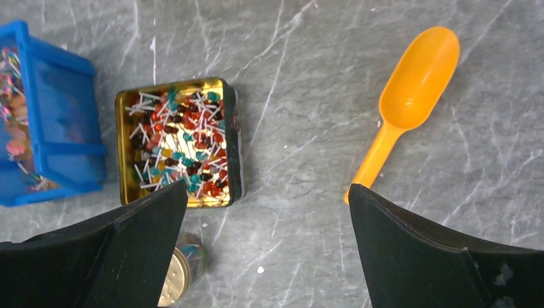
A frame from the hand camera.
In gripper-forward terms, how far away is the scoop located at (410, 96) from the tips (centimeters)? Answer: Approximately 17.4 centimeters
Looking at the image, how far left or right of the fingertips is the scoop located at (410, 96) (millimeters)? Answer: 159 millimeters right
